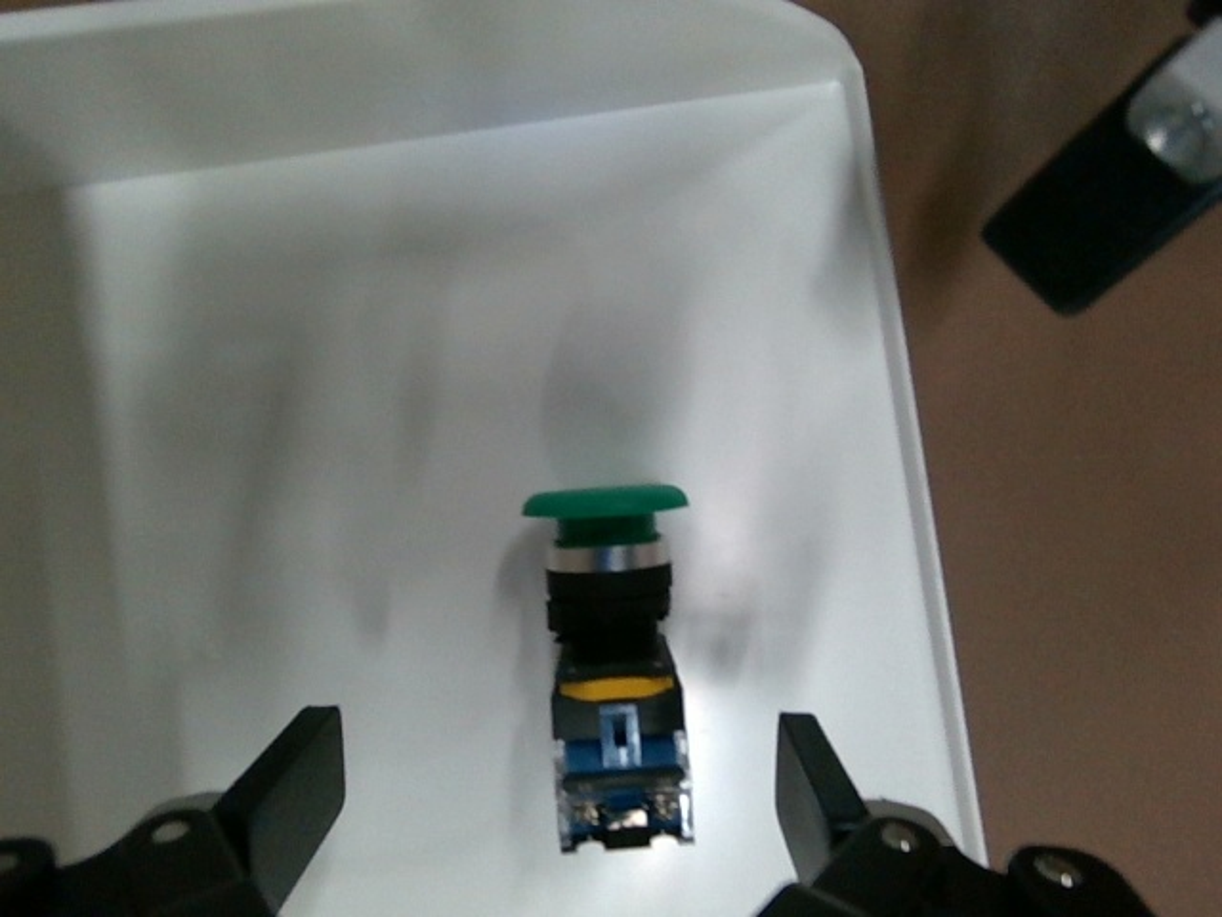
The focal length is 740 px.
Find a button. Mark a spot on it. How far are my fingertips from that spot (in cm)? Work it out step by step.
Where the fingertips would meet: pixel (566, 730), depth ≈ 16.4 cm
Button: pixel (613, 660), depth ≈ 16.3 cm
Forward = object depth - fingertip depth = 16.3 - 16.4 = -0.1 cm
Right of the fingertips ≈ 1.0 cm
Down from the fingertips ≈ -1.6 cm
Distance = sqrt(forward^2 + right^2 + down^2) = sqrt((-0.1)^2 + 1.0^2 + (-1.6)^2) = 1.9 cm
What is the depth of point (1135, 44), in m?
0.20
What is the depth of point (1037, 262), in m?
0.15
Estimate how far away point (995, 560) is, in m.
0.20
